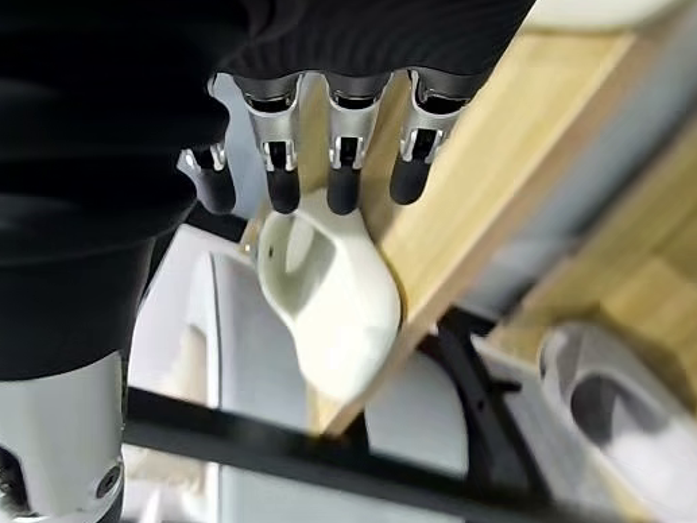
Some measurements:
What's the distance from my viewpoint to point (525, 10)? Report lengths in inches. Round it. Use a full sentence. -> From the viewpoint of this photo, point (525, 10) is 3 inches away.
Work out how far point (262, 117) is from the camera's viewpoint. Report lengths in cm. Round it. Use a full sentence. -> Point (262, 117) is at a depth of 15 centimetres.
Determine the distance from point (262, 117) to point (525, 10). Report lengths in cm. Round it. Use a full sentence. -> The vector from point (262, 117) to point (525, 10) has a length of 9 centimetres.
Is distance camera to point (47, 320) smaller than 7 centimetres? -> yes
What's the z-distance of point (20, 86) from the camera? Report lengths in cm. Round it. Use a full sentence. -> The camera is separated from point (20, 86) by 4 centimetres.
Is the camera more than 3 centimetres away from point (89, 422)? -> yes
